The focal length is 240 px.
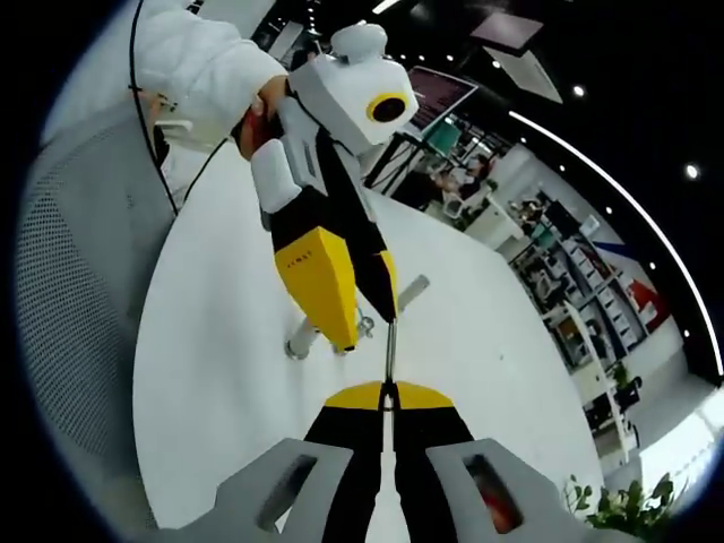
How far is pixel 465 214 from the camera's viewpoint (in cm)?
330.1

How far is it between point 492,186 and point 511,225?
1016 mm

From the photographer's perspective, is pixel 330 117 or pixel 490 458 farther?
pixel 330 117

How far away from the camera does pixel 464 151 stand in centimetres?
452.3

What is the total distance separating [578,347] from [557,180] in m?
3.747

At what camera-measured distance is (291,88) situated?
0.357 ft

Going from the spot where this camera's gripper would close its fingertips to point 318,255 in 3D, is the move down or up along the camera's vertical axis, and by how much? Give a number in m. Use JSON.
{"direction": "up", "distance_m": 0.071}

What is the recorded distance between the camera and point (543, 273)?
148.11 inches

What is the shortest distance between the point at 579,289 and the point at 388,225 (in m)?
5.062

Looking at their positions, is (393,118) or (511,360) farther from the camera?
(511,360)

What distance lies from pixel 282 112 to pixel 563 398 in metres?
0.931

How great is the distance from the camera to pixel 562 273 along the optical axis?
3.971 meters

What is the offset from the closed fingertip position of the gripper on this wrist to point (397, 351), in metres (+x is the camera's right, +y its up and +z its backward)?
(0.024, -0.033, -0.178)

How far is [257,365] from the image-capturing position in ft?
0.627

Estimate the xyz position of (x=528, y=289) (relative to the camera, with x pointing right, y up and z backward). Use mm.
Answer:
(2794, -200, -3792)

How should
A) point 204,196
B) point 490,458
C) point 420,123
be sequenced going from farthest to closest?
point 420,123 → point 204,196 → point 490,458

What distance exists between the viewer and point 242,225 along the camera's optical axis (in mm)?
285

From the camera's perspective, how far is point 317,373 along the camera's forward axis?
222 millimetres

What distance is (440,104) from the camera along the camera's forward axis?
1.746 feet

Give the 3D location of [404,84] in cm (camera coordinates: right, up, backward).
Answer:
(1.7, 11.7, -11.1)

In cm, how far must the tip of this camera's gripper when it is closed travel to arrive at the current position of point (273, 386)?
12.1

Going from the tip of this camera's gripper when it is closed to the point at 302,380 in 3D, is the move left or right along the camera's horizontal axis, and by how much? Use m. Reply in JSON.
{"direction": "left", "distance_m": 0.074}

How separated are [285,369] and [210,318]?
3.47 inches

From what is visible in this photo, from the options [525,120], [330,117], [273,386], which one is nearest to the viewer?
[330,117]

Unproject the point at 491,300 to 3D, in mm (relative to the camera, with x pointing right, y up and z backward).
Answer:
(318, -61, -612)

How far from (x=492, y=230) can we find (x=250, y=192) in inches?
132.54
